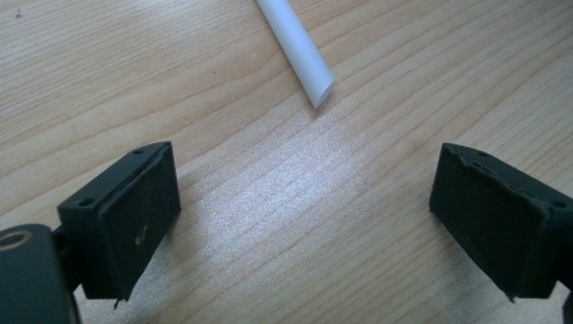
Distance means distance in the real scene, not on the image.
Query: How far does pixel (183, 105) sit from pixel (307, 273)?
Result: 0.079 metres
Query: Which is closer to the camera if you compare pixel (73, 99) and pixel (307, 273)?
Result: pixel (307, 273)
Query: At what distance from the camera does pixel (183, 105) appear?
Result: 0.117 metres
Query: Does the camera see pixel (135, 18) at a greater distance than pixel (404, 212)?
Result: yes
